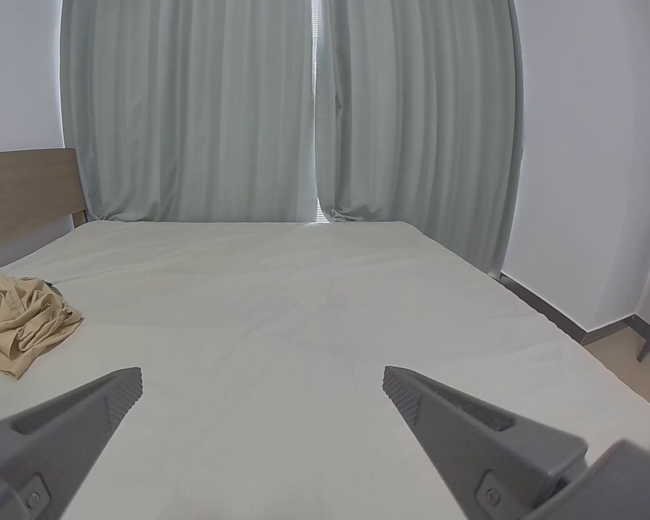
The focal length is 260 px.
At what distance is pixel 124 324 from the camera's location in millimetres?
479

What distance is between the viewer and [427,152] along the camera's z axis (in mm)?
1432

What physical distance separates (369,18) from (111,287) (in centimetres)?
167.5

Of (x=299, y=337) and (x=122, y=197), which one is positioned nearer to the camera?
(x=299, y=337)

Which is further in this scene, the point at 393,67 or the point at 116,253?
the point at 393,67

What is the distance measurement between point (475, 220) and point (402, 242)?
0.784 meters

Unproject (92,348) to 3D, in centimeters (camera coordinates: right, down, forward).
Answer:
(-46.4, 19.7, 39.0)

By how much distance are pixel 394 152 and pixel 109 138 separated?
5.367 feet

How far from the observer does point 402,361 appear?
496mm

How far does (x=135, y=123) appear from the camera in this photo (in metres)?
1.064

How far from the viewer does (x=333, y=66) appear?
114.5 cm

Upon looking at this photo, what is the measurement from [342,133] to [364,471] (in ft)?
4.569

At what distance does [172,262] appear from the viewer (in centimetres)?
81.0

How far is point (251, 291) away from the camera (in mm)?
694

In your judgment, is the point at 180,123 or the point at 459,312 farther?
the point at 180,123

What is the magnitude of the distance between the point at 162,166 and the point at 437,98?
1609mm

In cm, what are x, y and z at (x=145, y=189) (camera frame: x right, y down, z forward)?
(-100.5, -39.6, 121.8)

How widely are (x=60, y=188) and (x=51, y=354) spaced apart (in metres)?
1.196

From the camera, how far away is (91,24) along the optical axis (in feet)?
2.387

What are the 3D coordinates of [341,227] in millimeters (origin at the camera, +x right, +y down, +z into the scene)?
(86, -166, 1368)

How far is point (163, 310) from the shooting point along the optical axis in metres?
0.556

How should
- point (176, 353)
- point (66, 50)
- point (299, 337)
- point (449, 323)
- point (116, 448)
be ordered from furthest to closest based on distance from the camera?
point (66, 50) → point (449, 323) → point (299, 337) → point (176, 353) → point (116, 448)

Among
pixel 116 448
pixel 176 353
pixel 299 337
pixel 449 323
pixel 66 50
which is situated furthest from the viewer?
pixel 66 50
